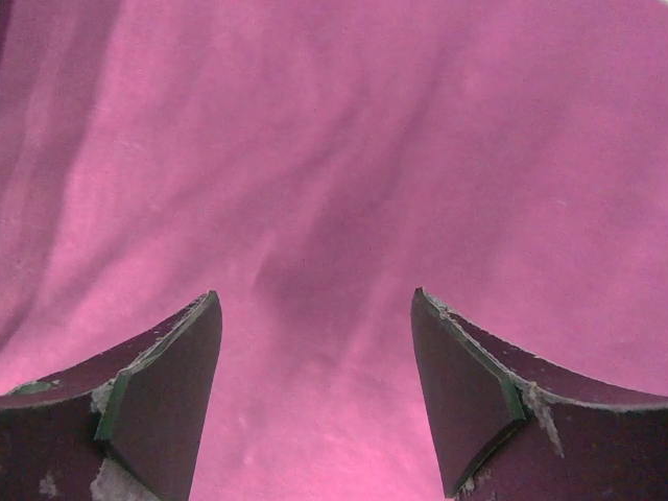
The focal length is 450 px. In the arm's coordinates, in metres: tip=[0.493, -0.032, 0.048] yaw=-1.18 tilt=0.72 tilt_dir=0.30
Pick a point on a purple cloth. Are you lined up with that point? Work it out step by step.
Purple cloth: at (308, 157)
Where the gripper would land if lowered straight down: (309, 277)
Error right in the picture ≈ 0.000 m
Error up in the picture ≈ 0.048 m
Picture right, in the arm's axes = (cos(yaw), sin(yaw)) = (cos(-1.18), sin(-1.18)) = (0.381, -0.925)
Picture up, in the arm's axes = (-sin(yaw), cos(yaw)) = (0.925, 0.381)
Move = error right * picture right + error up * picture up = 0.000 * (0.381, -0.925) + 0.048 * (0.925, 0.381) = (0.044, 0.018) m
Target = tip + move = (0.493, -0.032) + (0.044, 0.018) = (0.537, -0.014) m
Distance to move = sqrt(0.044^2 + 0.018^2) = 0.048 m
Lined up (within 0.02 m)? 0.048 >= 0.02, so no
